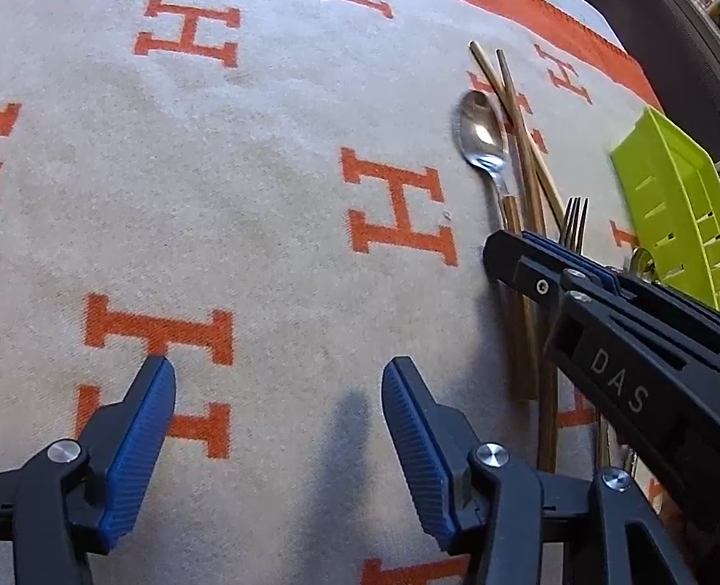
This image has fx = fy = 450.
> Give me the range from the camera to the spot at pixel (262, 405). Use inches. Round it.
5 in
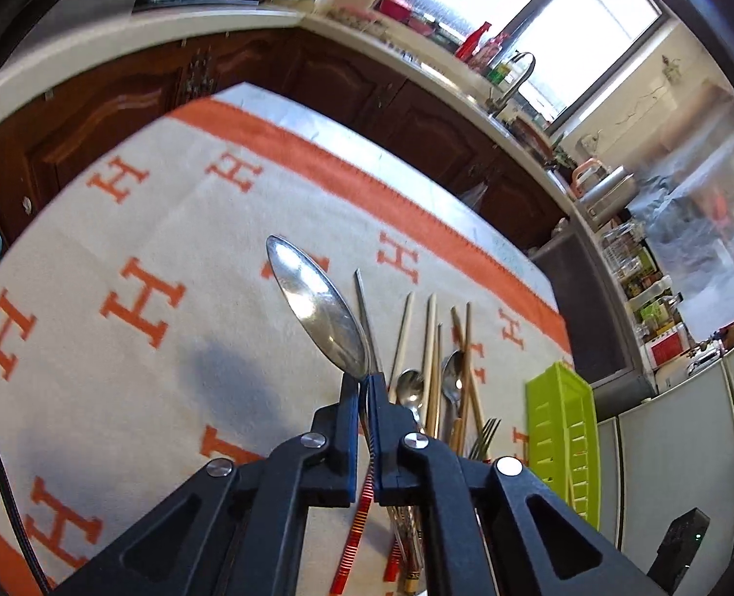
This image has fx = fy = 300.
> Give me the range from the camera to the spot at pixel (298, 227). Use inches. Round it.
9 in
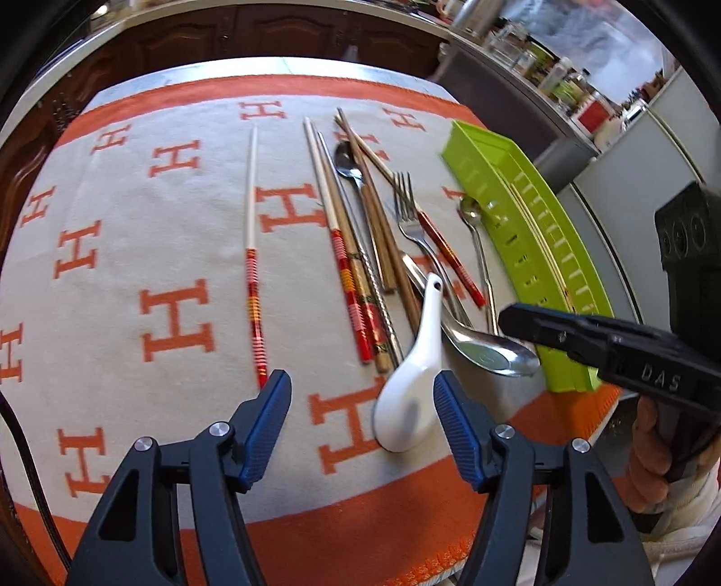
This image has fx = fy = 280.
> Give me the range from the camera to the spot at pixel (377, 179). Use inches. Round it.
9 in
